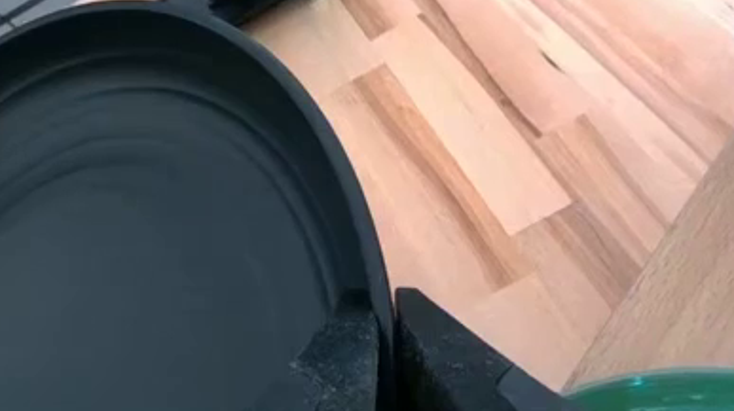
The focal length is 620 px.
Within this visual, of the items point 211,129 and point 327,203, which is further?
point 211,129

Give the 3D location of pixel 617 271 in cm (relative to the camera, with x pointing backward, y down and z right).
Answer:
(-33.6, 3.6, 13.3)

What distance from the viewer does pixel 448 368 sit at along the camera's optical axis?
0.246 ft

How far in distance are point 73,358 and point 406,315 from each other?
0.317 feet

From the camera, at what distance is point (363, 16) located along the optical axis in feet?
1.634

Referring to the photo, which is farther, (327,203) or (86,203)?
(86,203)

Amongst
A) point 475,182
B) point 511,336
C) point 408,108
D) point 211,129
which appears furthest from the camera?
point 408,108

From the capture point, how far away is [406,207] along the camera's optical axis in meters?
0.393

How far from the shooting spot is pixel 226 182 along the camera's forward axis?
14.5cm

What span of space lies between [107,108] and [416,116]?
0.290 metres

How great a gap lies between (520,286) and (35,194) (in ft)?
0.844

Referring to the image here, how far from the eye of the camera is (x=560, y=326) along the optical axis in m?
0.329

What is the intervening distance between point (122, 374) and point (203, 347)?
2.2 centimetres

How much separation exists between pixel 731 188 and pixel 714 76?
0.751 ft

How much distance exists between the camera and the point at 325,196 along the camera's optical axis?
126 mm

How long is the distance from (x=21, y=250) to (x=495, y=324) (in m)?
0.247

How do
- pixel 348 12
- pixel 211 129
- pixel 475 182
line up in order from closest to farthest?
pixel 211 129 → pixel 475 182 → pixel 348 12

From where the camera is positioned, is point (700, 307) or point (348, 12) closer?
point (700, 307)

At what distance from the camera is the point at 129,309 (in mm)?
146

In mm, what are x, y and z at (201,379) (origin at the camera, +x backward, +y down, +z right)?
(-135, 39, -37)

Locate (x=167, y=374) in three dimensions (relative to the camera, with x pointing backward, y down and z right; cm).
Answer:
(-13.8, 3.9, -4.6)

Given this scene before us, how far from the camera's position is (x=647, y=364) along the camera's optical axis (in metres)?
0.169

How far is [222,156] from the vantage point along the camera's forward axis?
0.146 meters
